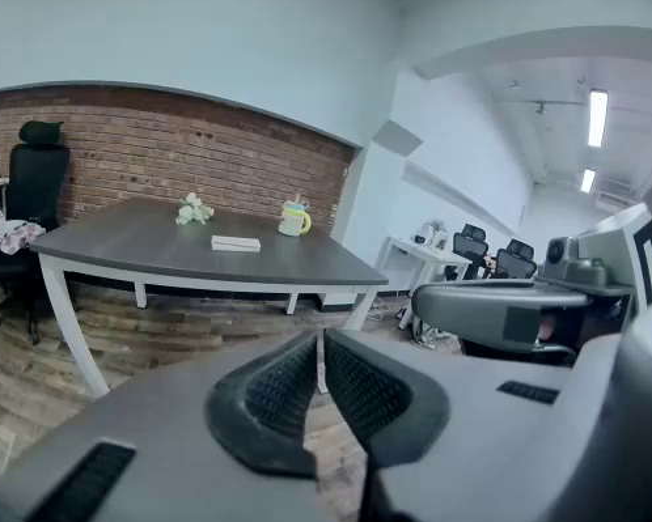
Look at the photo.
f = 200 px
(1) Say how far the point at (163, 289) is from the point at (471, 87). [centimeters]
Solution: 394
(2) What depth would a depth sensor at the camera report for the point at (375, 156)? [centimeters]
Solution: 133
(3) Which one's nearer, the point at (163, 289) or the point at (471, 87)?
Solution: point at (163, 289)
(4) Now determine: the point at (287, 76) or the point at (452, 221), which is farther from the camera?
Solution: point at (452, 221)
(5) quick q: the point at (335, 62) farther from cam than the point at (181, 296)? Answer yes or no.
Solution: No
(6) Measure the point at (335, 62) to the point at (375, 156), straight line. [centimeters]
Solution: 74
